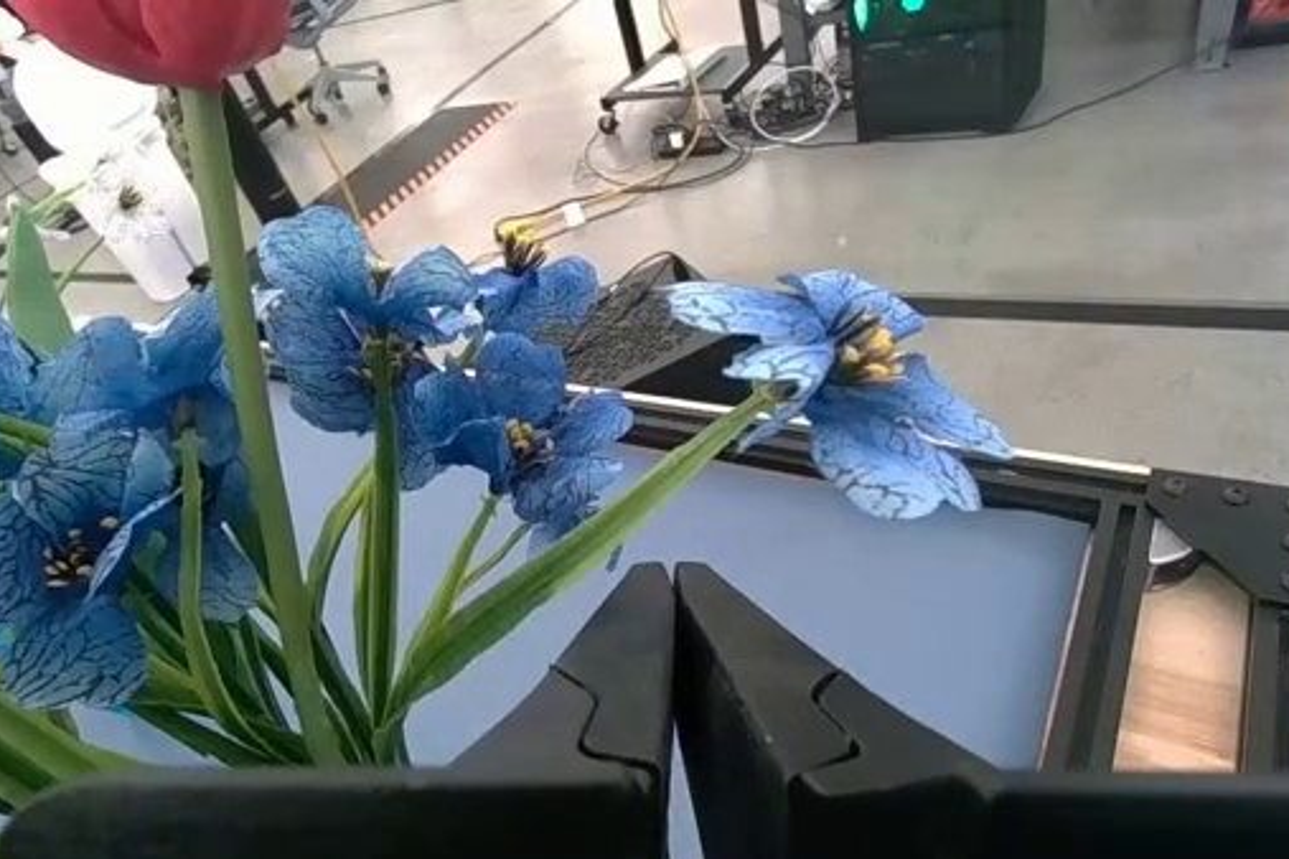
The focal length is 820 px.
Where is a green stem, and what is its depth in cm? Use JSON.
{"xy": [377, 351], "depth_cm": 11.7}
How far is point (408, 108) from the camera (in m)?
4.007
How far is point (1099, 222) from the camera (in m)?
1.887
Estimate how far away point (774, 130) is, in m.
2.775
